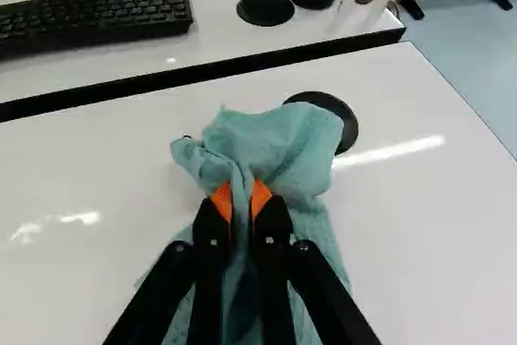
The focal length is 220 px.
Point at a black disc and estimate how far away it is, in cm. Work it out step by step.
Location: (259, 8)
Edges: (237, 9), (294, 9)
Apparent size = 294 − 237 = 57 px
Physical size ≈ 8.9 cm
Depth = focal length × physical size ÷ apparent size = 220 × 8.9 ÷ 57 = 34.4 cm
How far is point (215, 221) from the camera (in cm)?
12.8
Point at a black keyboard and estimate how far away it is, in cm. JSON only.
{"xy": [169, 10], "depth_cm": 30.3}
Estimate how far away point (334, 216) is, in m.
0.203
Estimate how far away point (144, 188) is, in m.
0.216
